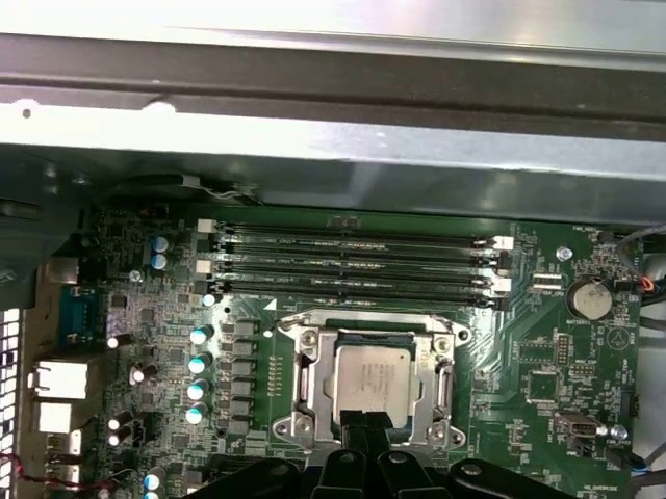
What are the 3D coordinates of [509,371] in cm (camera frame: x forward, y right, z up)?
(22.0, 9.5, -6.3)

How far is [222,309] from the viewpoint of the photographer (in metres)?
0.22

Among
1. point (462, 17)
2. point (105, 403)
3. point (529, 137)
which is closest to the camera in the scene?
point (529, 137)

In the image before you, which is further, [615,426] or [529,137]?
[615,426]

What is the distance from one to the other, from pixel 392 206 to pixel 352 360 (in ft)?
0.27

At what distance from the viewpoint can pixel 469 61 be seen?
7.0 centimetres

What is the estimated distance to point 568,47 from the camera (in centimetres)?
24.3

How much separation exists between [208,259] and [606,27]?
267mm

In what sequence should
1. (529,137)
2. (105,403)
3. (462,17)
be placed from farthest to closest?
1. (462,17)
2. (105,403)
3. (529,137)

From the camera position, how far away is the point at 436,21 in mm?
243

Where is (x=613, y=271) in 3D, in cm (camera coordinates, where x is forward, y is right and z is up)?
(22.1, 15.2, -0.9)

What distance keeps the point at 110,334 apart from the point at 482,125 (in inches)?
8.56

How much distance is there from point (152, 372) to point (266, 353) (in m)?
0.06

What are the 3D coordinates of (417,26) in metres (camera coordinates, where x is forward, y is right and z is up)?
(0.243, 0.050, 0.136)

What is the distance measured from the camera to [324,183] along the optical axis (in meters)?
0.17

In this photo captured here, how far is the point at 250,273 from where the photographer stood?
218 mm

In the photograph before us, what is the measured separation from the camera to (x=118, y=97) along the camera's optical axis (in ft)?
0.23

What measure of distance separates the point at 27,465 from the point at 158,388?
63 mm

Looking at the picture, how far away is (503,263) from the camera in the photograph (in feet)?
0.67

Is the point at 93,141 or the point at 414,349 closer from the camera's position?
the point at 93,141

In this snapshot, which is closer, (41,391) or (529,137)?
(529,137)

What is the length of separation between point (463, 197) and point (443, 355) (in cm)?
8.9

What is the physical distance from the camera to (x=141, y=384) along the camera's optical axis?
0.22 meters
